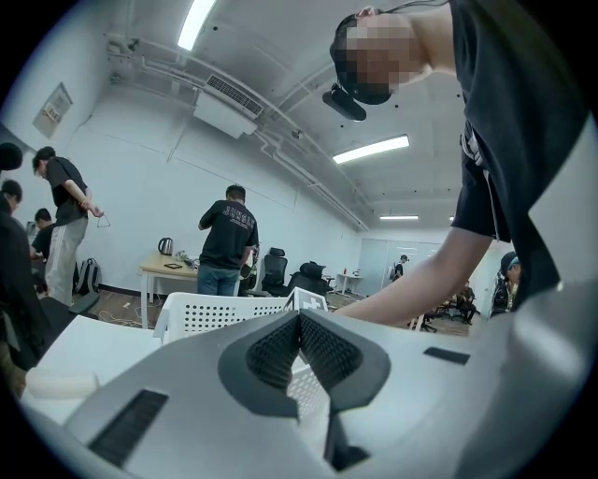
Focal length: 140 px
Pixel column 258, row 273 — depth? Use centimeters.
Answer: The range from the camera to pixel column 258, row 273 is 289.1 centimeters.
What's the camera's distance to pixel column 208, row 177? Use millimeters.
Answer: From the lens, pixel column 208, row 177 is about 2080 millimeters away.
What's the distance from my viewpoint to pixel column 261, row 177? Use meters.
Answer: Pixel column 261, row 177 has a depth from the camera of 2.789 meters.
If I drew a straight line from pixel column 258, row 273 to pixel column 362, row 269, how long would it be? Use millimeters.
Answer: The vector from pixel column 258, row 273 to pixel column 362, row 269 has a length of 4620 millimeters.
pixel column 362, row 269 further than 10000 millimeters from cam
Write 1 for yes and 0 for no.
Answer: 0
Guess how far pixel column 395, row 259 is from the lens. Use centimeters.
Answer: Pixel column 395, row 259 lies at roughly 495.3 centimeters from the camera.
